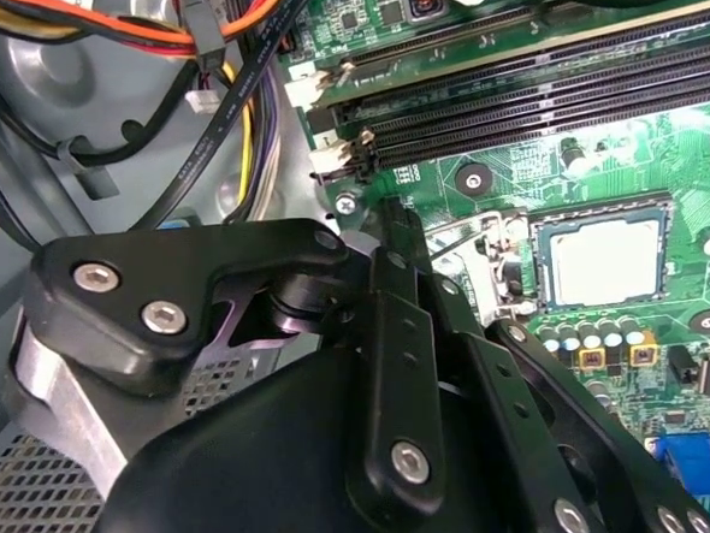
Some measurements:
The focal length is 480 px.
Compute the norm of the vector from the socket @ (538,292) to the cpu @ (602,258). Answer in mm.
26 millimeters.
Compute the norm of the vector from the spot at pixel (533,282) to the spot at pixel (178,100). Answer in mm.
141 millimeters.
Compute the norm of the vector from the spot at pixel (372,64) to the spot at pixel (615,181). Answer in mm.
86 millimeters.
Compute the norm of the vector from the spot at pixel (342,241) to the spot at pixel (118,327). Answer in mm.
58 millimeters.
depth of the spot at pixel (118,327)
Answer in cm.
6.7 centimeters.
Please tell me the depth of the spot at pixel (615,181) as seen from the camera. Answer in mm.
150 millimeters.
